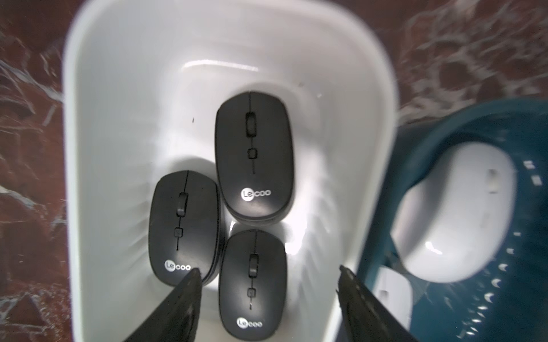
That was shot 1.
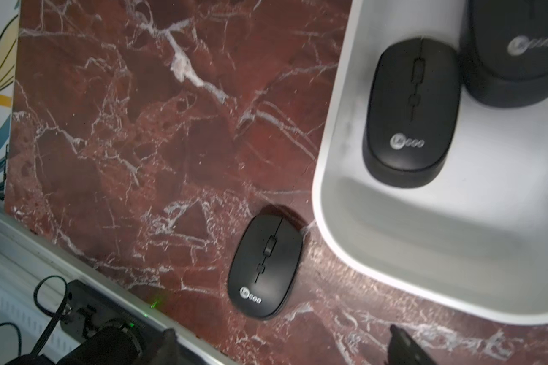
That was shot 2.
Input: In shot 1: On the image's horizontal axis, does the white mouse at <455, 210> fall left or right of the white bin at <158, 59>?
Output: right
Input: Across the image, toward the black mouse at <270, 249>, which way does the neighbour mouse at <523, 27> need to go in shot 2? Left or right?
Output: left
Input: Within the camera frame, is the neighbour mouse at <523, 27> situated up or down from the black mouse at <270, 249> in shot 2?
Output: up
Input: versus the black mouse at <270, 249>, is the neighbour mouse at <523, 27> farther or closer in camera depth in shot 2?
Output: closer
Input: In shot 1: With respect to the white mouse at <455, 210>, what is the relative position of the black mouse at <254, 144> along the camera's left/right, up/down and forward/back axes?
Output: left: 14.2 centimeters, up: 4.4 centimeters, back: 0.2 centimeters
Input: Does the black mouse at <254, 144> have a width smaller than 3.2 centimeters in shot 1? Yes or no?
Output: no
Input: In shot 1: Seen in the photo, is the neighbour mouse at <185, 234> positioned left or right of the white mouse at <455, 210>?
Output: left
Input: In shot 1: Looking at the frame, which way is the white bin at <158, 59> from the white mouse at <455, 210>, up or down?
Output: up
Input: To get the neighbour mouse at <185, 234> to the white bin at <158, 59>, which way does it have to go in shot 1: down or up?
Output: up
